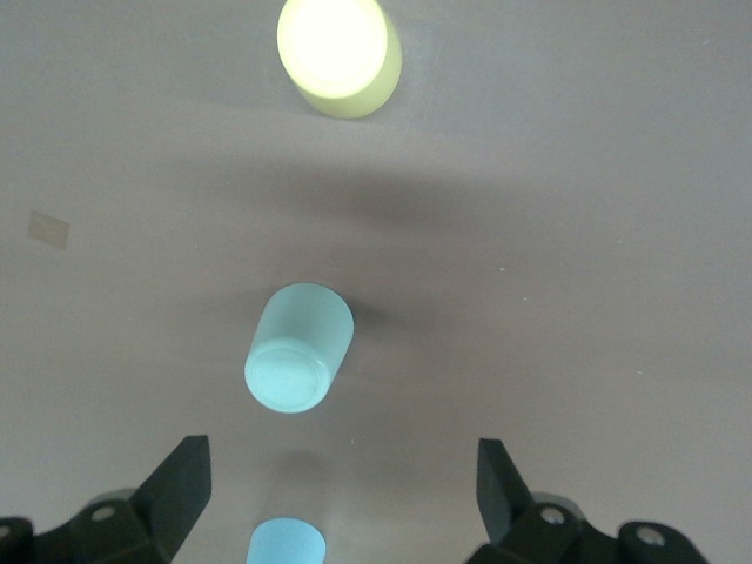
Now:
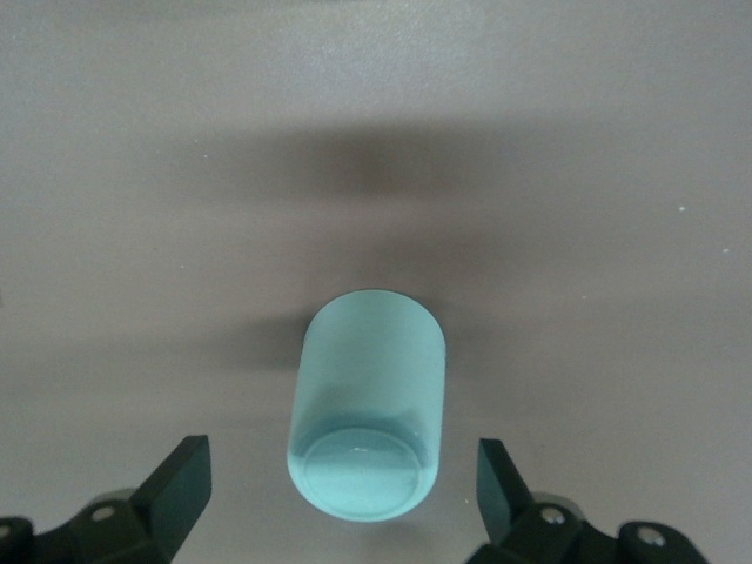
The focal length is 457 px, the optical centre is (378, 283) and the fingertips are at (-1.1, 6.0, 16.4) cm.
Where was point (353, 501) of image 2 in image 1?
[277, 395]
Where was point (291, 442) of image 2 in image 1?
[249, 350]
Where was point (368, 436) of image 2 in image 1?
[294, 355]
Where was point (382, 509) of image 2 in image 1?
[293, 404]
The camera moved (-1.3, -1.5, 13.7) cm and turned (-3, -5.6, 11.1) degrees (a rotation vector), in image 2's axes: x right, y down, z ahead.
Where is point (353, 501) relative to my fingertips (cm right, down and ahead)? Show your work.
Match in image 1: (277, 395)
Lens distortion: small
Without the rotation = (277, 395) rotated by (3, 5.6, -11.1) degrees = (344, 381)
Parallax in y = 381 − 501 = -120 px
Pixels from centre = 381 − 283 = 98 px
Depth = (focal length × move down − pixels from centre × move ahead) ÷ parallax = (457 × (-1.5) − 98 × 13.7) ÷ (-120) = (-685.5 − 1342.6) ÷ (-120) = -2028.1 ÷ (-120) = 16.9 cm
Right of the camera = (x − centre x) × depth ÷ focal length = (353 − 378) × 16.9 ÷ 457 = -0.9 cm
Down from the camera = (y − centre y) × depth ÷ focal length = (501 − 283) × 16.9 ÷ 457 = 8.1 cm
Offset = (right, down, depth) − fingertips = (-0.9, 8.1, 16.9) − (-1.1, 6.0, 16.4) = (0.2, 2.1, 0.5) cm
Is that point where the fingertips would close? no
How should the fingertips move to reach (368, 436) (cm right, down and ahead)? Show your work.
Match in image 1: (294, 355)
Lens distortion: small
Without the rotation = (294, 355) rotated by (3, 5.6, -11.1) degrees = (352, 340)
Parallax in y = 340 − 436 = -96 px
Pixels from centre = 340 − 283 = 57 px
Depth = (focal length × move down − pixels from centre × move ahead) ÷ parallax = (457 × (-1.5) − 57 × 13.7) ÷ (-96) = (-685.5 − 780.9) ÷ (-96) = -1466.4 ÷ (-96) = 15.3 cm
Right of the camera = (x − centre x) × depth ÷ focal length = (368 − 378) × 15.3 ÷ 457 = -0.3 cm
Down from the camera = (y − centre y) × depth ÷ focal length = (436 − 283) × 15.3 ÷ 457 = 5.1 cm
Offset = (right, down, depth) − fingertips = (-0.3, 5.1, 15.3) − (-1.1, 6.0, 16.4) = (0.8, -0.9, -1.1) cm
Is that point where the fingertips would close? yes
